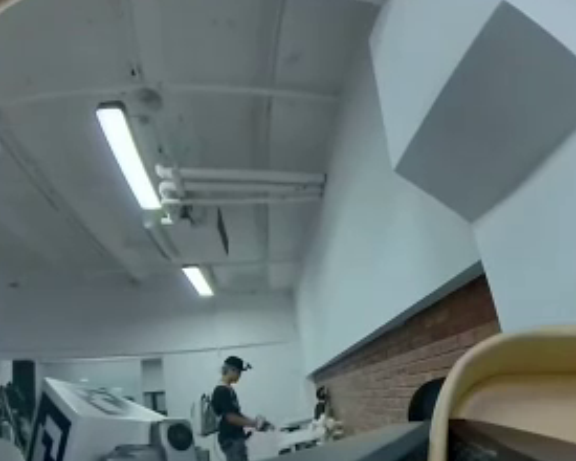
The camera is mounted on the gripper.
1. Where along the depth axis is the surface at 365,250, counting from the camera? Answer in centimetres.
150.7 cm.
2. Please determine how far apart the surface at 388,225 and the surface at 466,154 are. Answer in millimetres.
747 mm.
